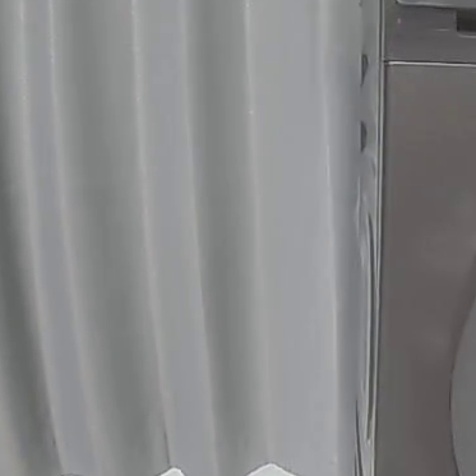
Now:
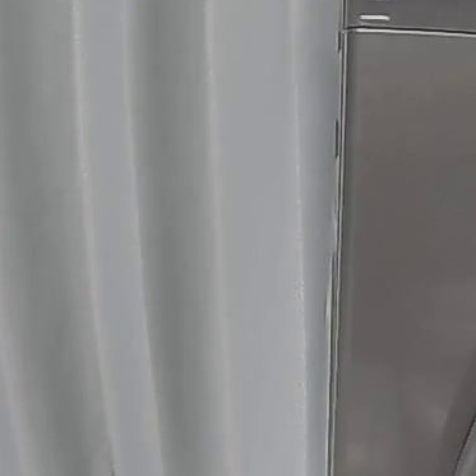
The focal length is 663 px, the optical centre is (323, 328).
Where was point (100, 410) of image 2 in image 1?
[156, 372]
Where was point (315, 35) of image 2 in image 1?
[339, 54]
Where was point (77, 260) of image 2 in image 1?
[139, 243]
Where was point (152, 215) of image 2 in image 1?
[206, 202]
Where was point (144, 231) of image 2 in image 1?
[200, 216]
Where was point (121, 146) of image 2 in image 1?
[180, 146]
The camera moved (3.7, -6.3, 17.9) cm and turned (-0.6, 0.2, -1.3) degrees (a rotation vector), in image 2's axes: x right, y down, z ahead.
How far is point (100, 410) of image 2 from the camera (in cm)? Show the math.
Same point in image 1: (156, 372)
Lens distortion: too large to triangulate
Depth by eye: about 97.2 cm
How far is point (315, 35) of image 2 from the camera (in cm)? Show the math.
Same point in image 1: (339, 54)
Lens distortion: too large to triangulate
Depth by eye: about 72.9 cm
